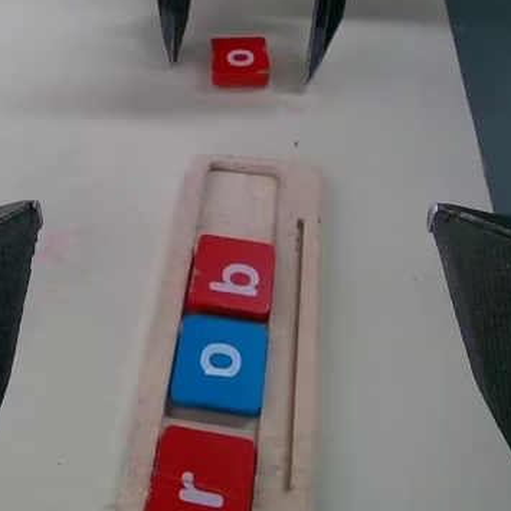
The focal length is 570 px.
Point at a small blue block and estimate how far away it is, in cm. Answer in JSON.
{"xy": [220, 357], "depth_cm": 19.6}
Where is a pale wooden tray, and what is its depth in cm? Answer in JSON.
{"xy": [236, 197], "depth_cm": 24.6}
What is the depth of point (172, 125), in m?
0.276
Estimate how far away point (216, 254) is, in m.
0.220
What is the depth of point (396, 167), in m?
0.258
